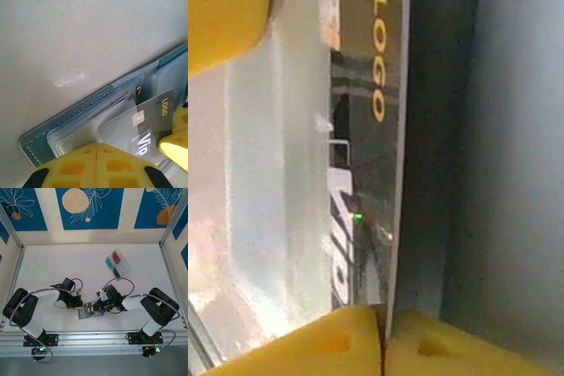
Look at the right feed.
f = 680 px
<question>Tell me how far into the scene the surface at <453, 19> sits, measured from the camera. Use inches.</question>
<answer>3.5</answer>
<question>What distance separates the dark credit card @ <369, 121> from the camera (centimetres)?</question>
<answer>9.1</answer>
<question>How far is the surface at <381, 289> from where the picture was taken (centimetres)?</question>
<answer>9.4</answer>
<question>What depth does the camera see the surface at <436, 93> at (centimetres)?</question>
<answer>9.5</answer>
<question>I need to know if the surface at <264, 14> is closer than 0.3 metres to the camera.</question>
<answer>yes</answer>
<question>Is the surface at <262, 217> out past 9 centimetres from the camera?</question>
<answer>yes</answer>
